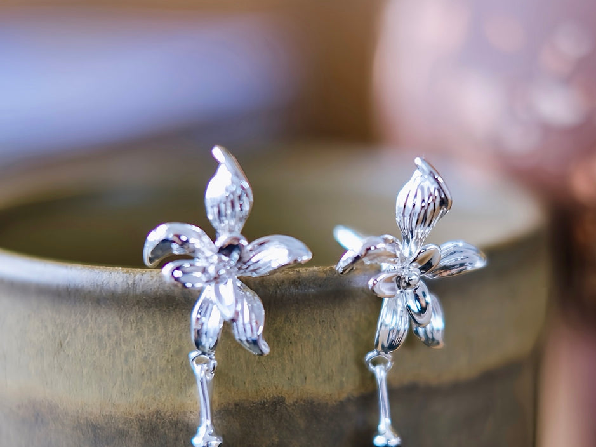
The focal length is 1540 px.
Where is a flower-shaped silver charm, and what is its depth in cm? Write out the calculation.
Position in the image: (223, 260)
Opposite edges: (212, 352), (217, 145)
Apparent size = √((217 - 212)² + (352 - 145)²) = 207 px
Physical size ≈ 2.4 cm
Depth = focal length × physical size / apparent size = 1540 × 2.4 / 207 = 17.9 cm
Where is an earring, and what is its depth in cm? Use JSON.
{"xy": [245, 312], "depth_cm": 17.5}
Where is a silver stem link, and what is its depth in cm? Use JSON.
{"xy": [204, 393], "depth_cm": 17.8}
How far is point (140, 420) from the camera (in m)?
0.181
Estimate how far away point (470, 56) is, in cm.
23.0
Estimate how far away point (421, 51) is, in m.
0.239
